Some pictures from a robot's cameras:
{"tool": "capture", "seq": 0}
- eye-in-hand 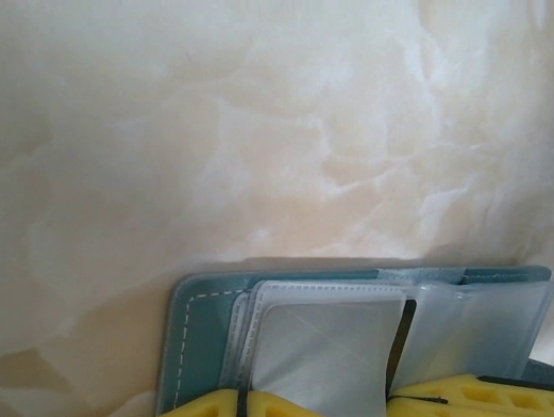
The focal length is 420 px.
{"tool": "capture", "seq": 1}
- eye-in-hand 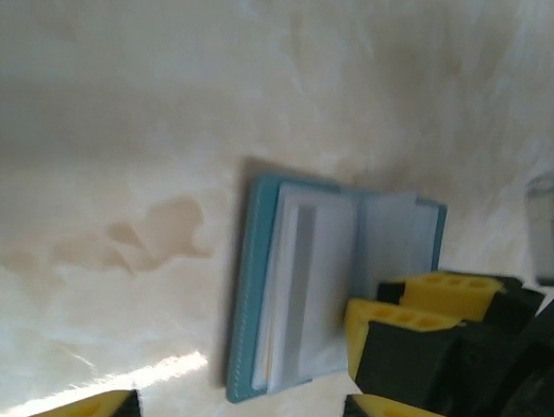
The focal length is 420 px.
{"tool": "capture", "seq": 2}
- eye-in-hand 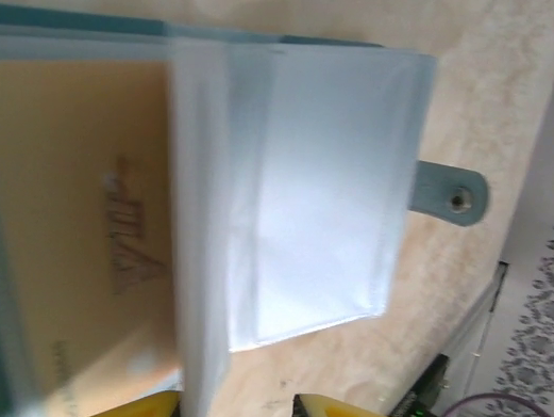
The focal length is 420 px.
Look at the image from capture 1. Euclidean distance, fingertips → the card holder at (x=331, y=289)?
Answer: 132 millimeters away.
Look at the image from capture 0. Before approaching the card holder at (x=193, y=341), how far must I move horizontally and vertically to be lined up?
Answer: 10 millimeters to the left and 20 millimeters up should do it.
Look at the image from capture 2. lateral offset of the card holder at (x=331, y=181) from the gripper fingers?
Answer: 28 millimeters to the right, more or less.
